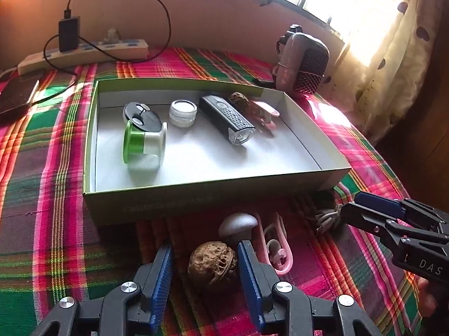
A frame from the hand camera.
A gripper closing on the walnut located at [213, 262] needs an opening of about one inch.
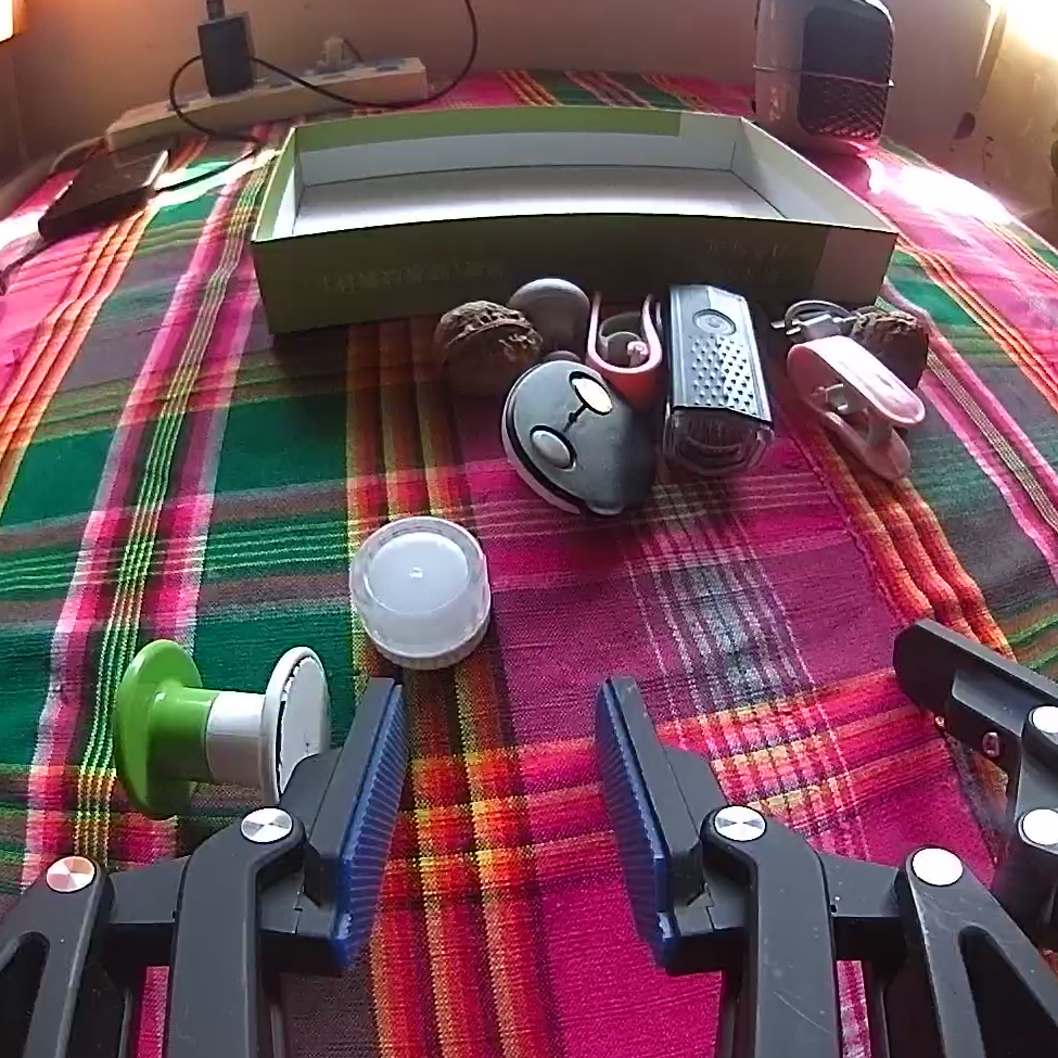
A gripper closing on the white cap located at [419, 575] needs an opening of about one inch.
